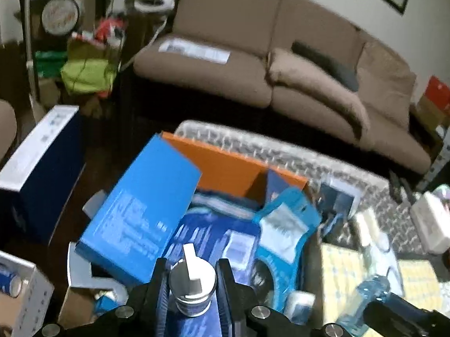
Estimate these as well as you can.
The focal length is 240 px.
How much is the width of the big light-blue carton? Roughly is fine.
7 cm
